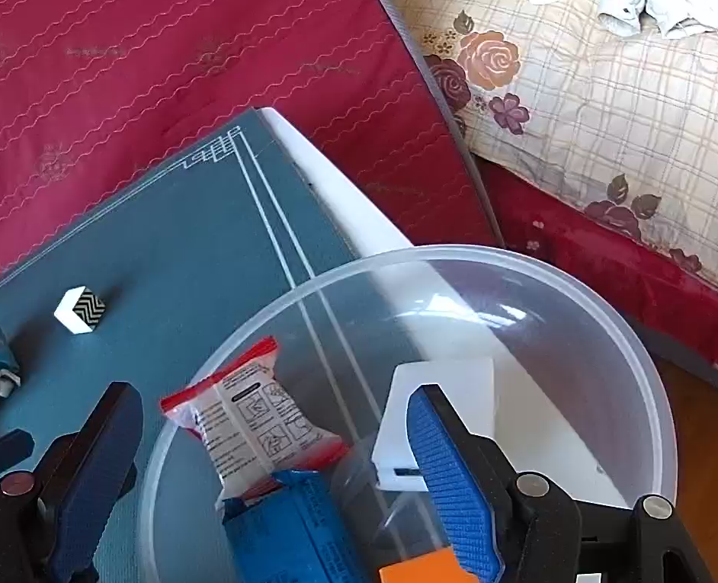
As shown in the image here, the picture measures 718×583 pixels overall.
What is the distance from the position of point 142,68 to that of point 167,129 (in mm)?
111

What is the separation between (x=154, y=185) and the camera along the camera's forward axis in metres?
0.55

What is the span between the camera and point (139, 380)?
304mm

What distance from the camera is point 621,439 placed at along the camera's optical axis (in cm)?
15.8

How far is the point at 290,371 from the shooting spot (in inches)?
10.11

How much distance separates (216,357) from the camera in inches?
9.55

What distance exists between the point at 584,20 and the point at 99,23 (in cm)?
85.3

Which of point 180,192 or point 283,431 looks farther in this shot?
point 180,192

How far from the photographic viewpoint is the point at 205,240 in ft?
1.32

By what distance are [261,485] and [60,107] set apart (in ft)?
2.30

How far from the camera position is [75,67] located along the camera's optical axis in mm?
585

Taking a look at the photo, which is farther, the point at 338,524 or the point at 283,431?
the point at 283,431

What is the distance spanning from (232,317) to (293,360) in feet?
0.26

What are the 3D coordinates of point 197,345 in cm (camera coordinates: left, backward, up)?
(11.0, -30.8, -3.8)

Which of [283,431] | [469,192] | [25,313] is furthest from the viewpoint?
[469,192]

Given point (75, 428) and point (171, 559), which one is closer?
point (171, 559)

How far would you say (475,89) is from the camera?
83.8 cm

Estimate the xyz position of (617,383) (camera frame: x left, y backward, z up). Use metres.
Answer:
(-0.105, -0.166, -0.037)

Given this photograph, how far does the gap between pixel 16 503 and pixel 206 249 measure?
1.137 ft

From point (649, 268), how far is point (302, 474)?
773 millimetres

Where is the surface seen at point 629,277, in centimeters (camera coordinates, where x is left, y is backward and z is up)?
(-51.1, -77.3, 1.9)

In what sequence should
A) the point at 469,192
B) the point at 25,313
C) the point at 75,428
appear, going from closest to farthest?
1. the point at 75,428
2. the point at 25,313
3. the point at 469,192

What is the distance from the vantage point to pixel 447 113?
79.3cm
